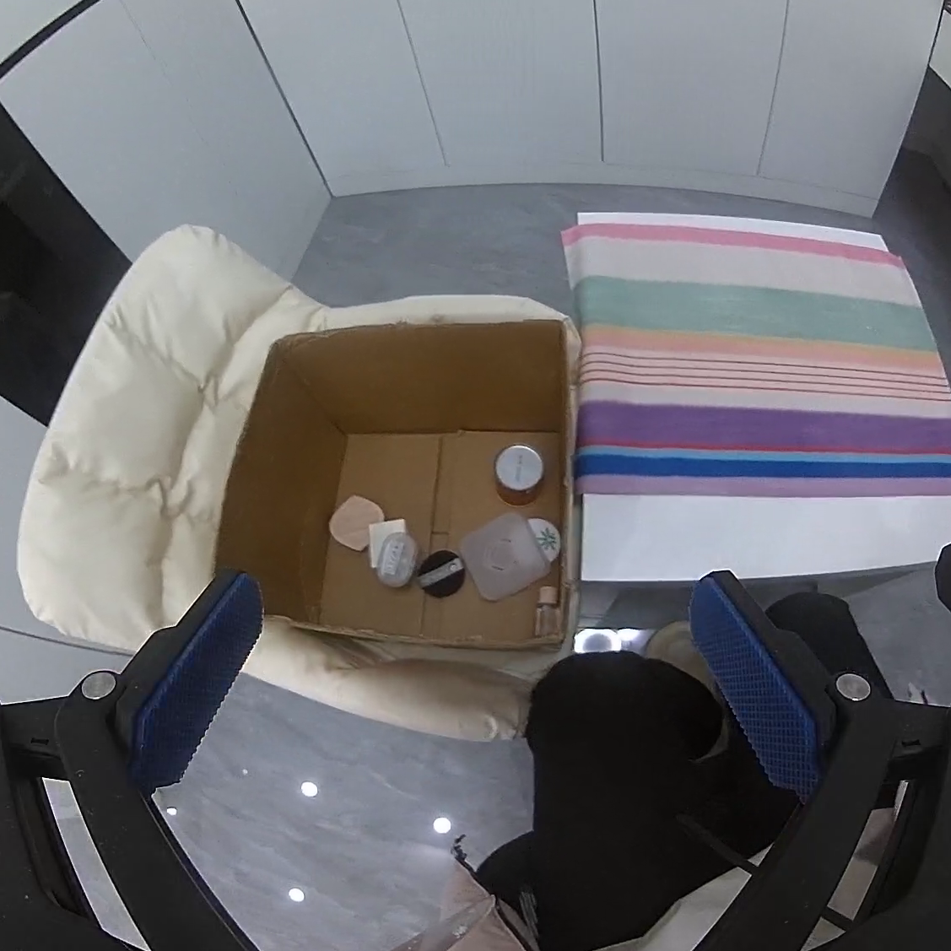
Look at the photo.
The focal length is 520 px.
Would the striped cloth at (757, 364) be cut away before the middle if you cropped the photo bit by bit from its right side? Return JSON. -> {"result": "yes"}
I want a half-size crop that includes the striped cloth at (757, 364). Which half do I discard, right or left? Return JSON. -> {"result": "left"}
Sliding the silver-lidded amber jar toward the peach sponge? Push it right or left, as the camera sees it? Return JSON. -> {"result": "left"}
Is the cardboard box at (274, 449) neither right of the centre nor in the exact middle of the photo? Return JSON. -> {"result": "yes"}
